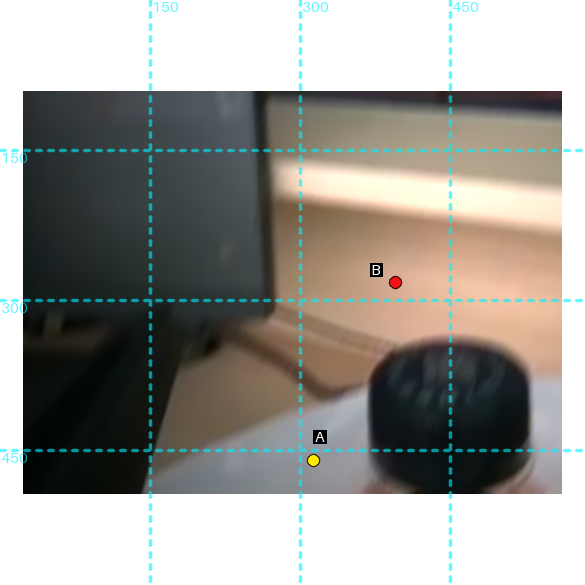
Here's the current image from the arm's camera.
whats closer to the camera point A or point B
point A
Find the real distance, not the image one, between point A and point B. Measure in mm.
294 millimetres
